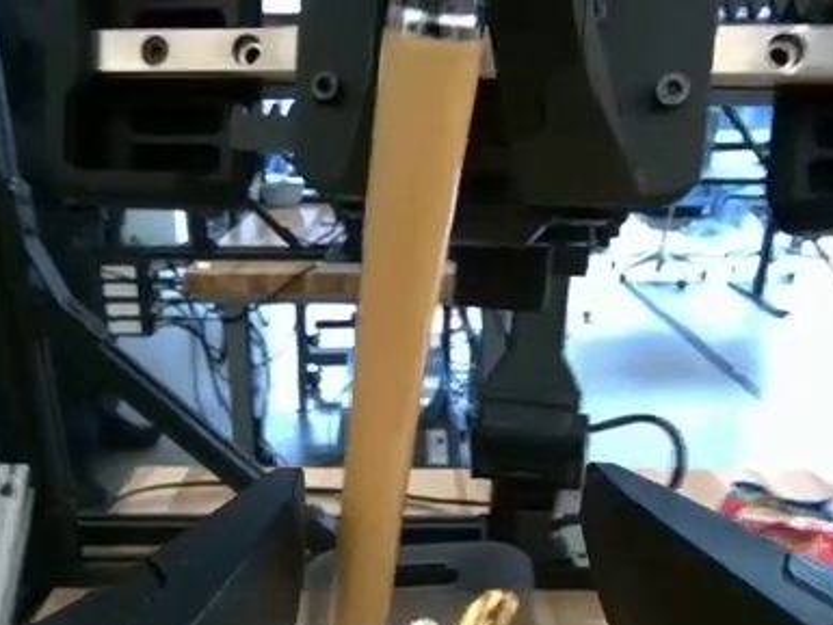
The Euclidean distance from the gripper fingertips to the tan handle @ (x=397, y=325) is 41 millimeters.
